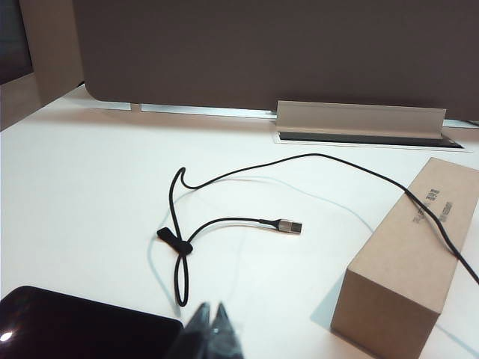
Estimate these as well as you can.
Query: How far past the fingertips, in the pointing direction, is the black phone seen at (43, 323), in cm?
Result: 11.2 centimetres
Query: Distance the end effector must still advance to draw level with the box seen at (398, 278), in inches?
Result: 4.8 inches
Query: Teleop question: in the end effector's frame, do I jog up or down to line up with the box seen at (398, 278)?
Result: Down
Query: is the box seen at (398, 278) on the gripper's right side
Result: Yep
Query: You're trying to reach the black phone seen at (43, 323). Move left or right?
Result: Left
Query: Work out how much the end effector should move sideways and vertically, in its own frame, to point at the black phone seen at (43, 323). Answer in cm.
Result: 14.9 centimetres to the left, 14.7 centimetres down
